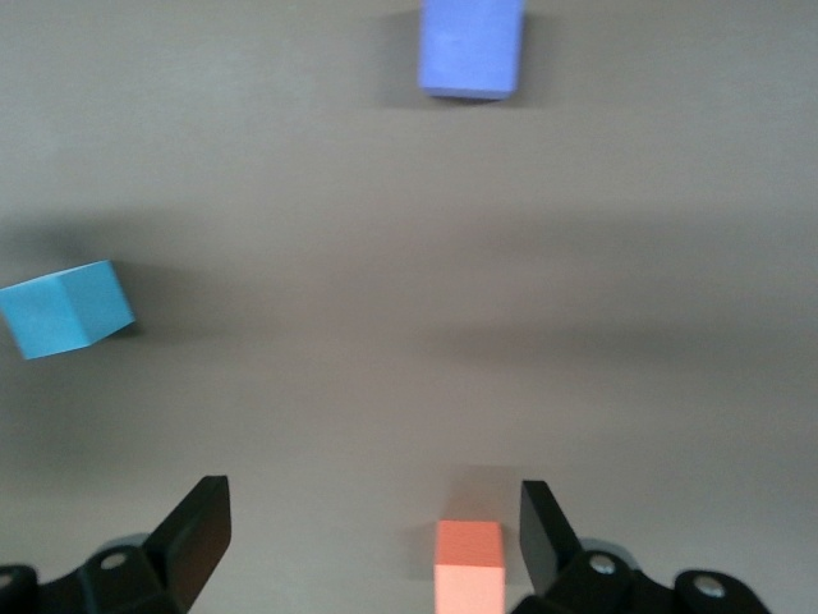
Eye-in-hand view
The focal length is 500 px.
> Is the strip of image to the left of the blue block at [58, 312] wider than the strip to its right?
No
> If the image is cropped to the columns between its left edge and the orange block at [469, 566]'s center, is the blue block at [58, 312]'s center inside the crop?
Yes
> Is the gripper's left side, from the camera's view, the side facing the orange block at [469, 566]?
No
